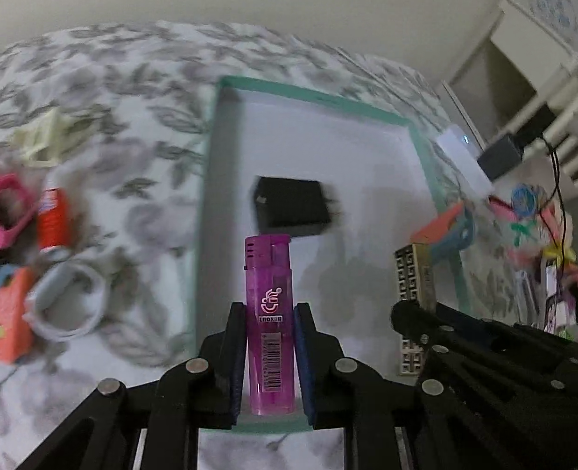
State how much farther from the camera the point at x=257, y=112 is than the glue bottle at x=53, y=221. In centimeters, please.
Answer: Approx. 12 centimetres.
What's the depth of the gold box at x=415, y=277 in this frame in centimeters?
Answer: Approx. 15 centimetres.
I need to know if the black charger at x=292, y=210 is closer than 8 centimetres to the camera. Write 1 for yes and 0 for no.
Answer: 0
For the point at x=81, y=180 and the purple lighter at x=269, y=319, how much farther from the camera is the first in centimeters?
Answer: Approx. 8 centimetres.
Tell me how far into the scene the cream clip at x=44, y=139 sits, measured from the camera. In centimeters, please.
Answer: Approx. 16 centimetres.
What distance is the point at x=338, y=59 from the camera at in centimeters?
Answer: Approx. 38 centimetres.
